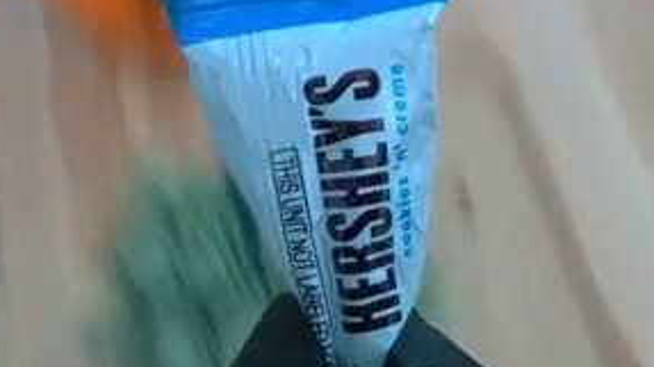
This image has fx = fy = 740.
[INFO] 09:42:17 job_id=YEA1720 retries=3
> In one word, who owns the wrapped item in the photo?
Unknown
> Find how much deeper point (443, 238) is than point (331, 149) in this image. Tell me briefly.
Around 0.300m, I think.
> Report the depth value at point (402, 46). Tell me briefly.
Roughly 0.084m.
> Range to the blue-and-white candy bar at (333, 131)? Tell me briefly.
0.085m or so.
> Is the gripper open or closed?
The gripper looks closed, with its dark fingers pinching the item.
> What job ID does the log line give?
The job ID is YEA1720.
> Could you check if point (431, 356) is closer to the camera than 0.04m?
no
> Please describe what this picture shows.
Dark gripper fingers hold a blue-and-white Hershey's cookies 'n' creme bar above a blurry wood-like surface with green and orange shapes on it.
